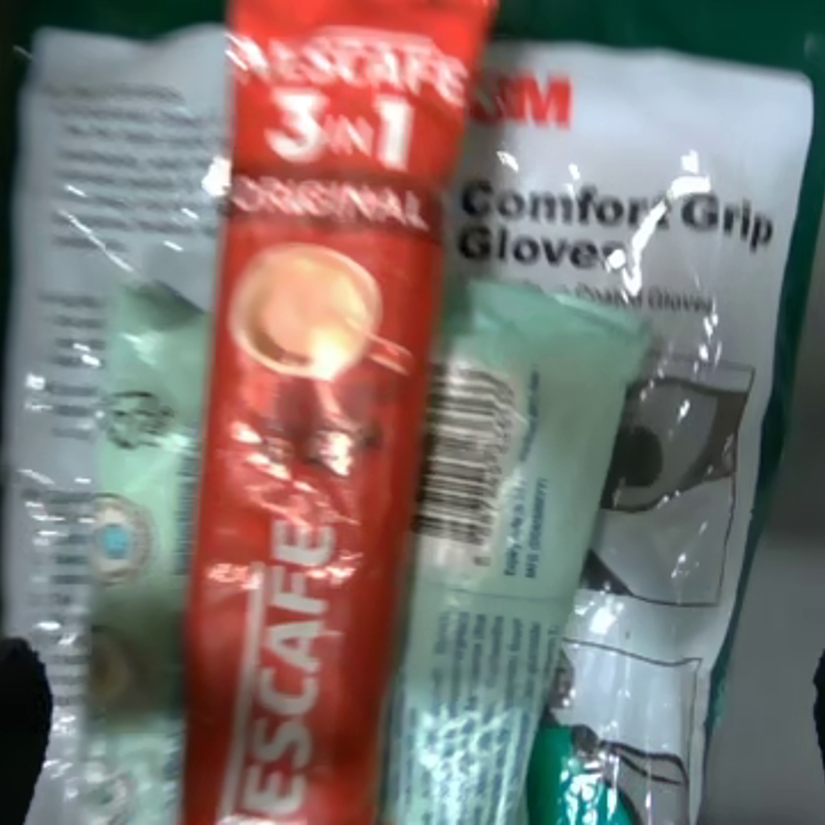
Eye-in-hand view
Input: How far would the fingers have to move in a straight line to touch the crinkled pale green packet at (x=539, y=351)? Use a full sentence.
Output: The separation between the fingertips and the crinkled pale green packet at (x=539, y=351) measures 1.8 inches.
